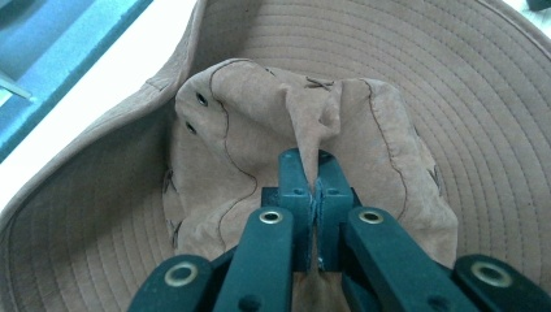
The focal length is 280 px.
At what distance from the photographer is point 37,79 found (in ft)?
3.978

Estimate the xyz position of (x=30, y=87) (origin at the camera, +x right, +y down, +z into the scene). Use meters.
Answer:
(-1.055, -0.295, 1.204)

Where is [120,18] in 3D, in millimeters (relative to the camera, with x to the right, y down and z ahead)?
(-700, -619, 1259)

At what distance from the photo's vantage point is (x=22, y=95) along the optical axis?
3.776 ft

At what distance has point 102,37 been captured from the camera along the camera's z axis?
1.240 meters

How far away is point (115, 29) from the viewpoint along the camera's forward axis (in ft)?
4.084

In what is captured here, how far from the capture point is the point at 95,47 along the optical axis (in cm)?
123.3

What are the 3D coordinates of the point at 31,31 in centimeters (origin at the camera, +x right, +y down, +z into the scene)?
(-114.3, -58.3, 131.4)

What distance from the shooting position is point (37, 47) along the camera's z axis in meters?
1.277

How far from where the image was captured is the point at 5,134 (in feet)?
3.686

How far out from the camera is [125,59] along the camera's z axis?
1.345 feet

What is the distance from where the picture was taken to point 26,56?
126.8 cm
